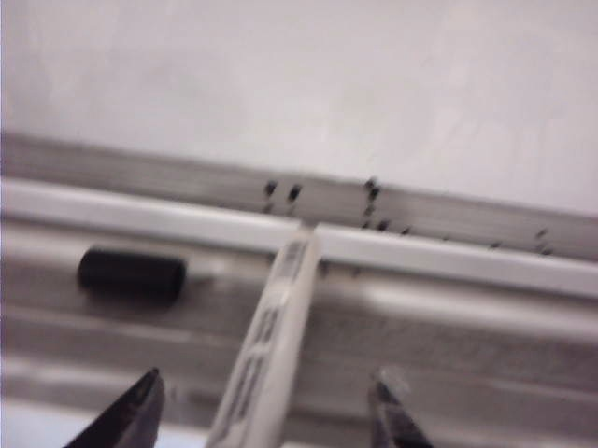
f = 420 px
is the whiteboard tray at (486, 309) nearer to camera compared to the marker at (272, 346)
No
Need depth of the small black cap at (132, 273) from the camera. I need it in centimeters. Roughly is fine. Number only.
14
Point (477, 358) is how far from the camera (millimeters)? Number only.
140
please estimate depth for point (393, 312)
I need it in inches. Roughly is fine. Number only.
6
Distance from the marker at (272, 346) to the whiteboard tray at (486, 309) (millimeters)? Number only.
90
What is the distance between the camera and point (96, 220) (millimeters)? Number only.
166
